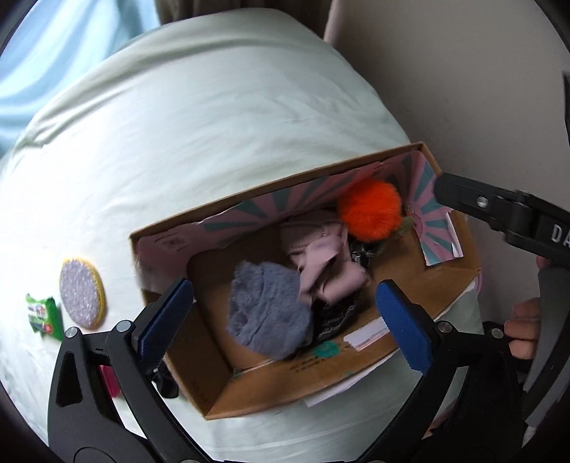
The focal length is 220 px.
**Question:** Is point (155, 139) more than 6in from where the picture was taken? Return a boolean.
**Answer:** True

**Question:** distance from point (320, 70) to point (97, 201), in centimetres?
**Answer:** 44.3

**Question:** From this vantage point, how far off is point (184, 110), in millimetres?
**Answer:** 284

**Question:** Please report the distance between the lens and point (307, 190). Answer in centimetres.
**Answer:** 18.8

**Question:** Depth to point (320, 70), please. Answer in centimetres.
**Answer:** 33.9

